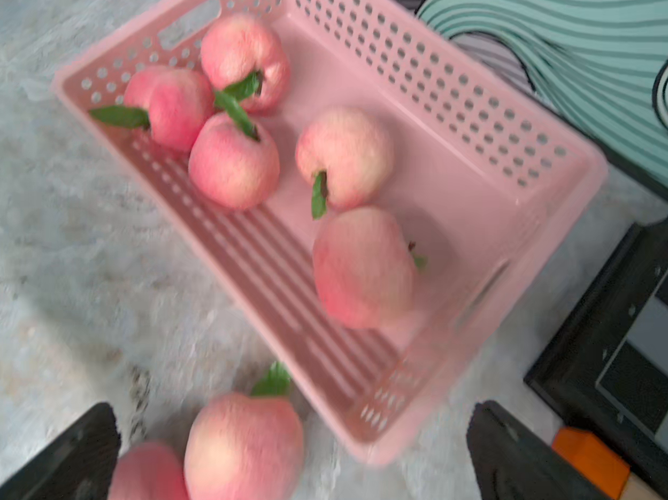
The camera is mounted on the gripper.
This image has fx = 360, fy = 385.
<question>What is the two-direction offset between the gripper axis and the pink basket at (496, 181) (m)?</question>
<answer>Right 0.193 meters, down 0.033 meters.</answer>
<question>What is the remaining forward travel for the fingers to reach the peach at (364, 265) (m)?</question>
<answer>0.139 meters.</answer>
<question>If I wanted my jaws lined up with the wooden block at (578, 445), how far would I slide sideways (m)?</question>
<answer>Right 0.198 meters.</answer>
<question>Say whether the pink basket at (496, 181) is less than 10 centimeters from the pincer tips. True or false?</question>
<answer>False.</answer>
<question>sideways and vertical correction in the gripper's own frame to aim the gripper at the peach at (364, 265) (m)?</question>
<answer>Right 0.052 meters, down 0.046 meters.</answer>
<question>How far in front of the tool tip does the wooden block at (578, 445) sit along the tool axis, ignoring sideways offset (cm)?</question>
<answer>9.2 centimeters.</answer>
